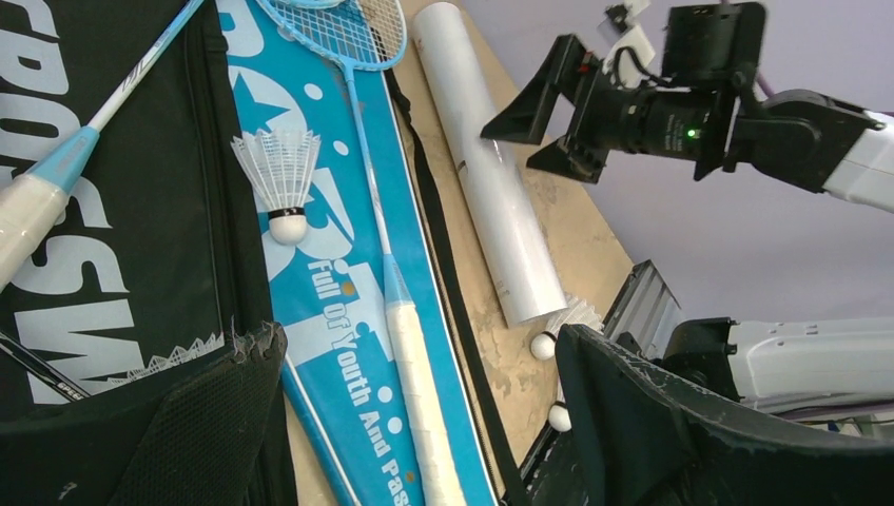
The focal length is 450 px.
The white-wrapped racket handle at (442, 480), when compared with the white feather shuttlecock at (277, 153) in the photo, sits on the right.
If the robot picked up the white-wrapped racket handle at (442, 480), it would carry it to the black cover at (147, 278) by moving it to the left in the frame.
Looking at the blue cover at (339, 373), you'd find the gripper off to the right in this shot.
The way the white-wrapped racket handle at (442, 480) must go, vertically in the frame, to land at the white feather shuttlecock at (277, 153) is up.
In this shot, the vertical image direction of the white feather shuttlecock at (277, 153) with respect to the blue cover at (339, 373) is up.
